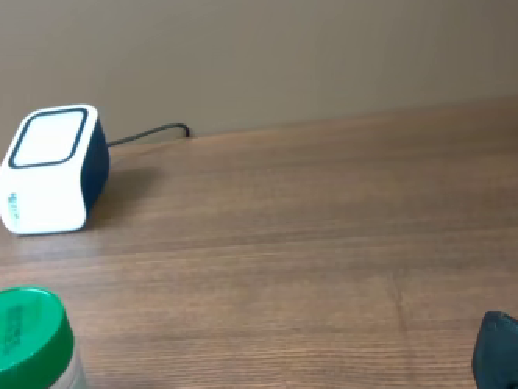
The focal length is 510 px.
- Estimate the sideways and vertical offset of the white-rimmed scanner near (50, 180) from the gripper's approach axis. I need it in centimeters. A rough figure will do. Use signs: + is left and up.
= +17, -15
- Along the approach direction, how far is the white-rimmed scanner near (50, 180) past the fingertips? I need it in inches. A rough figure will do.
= 14
